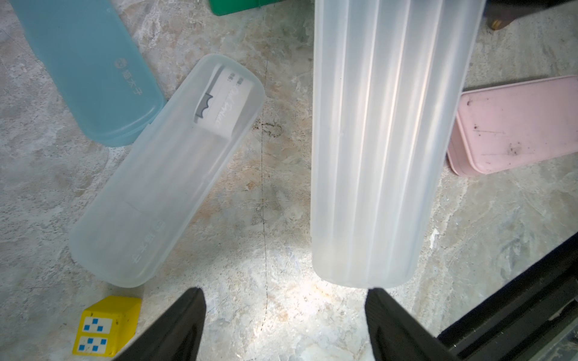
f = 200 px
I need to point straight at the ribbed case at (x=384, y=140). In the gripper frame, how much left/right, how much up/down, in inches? 2.1 in right; 2.2 in up
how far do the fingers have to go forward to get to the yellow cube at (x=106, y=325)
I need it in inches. 1.1 in
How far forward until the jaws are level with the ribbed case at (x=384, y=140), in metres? 0.048 m
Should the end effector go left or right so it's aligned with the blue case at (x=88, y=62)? left
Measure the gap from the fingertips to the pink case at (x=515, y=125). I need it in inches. 11.9 in
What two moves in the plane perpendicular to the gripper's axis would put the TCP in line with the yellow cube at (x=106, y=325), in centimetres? 13.5 cm left; 7.1 cm down
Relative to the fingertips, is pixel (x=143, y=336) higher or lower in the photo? lower
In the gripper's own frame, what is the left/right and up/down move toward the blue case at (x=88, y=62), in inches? 7.3 in left; 3.8 in up
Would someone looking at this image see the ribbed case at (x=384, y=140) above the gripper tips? yes
